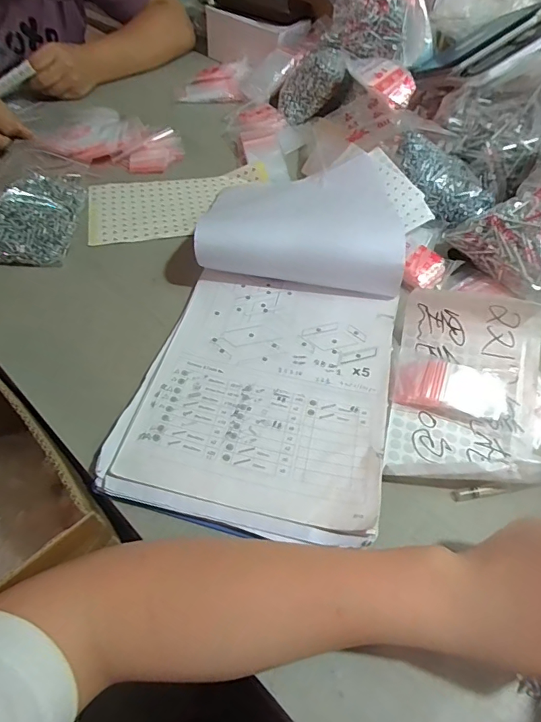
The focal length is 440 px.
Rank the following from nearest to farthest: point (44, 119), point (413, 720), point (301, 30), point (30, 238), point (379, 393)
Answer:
point (413, 720) < point (379, 393) < point (30, 238) < point (44, 119) < point (301, 30)

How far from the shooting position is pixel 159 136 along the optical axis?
0.610 meters

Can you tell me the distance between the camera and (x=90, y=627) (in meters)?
0.247

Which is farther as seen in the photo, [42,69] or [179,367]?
[42,69]

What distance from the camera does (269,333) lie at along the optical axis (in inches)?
17.12

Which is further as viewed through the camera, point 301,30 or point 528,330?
point 301,30

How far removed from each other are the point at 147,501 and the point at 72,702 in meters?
0.127

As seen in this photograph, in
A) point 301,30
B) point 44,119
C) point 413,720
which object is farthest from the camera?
point 301,30

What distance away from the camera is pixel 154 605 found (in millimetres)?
252

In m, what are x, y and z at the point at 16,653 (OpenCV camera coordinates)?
(-0.126, 0.145, 0.217)

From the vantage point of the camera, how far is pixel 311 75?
640 mm

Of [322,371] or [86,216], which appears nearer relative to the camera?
[322,371]

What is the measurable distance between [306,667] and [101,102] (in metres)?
0.796

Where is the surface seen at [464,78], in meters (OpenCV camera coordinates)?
(0.242, -0.352, 0.545)

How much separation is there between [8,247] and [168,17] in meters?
0.574

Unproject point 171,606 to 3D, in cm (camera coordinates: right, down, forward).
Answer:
(-5.7, 14.1, 25.2)

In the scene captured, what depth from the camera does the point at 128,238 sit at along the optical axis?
0.509 metres

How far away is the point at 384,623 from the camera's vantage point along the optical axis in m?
0.255

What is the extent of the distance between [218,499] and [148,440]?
3.01 inches

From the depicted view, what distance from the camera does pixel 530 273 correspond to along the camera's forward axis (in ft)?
1.487

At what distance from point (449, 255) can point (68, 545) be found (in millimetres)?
489

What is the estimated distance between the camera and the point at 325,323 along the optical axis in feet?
1.461

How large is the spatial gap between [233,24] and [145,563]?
2.768ft
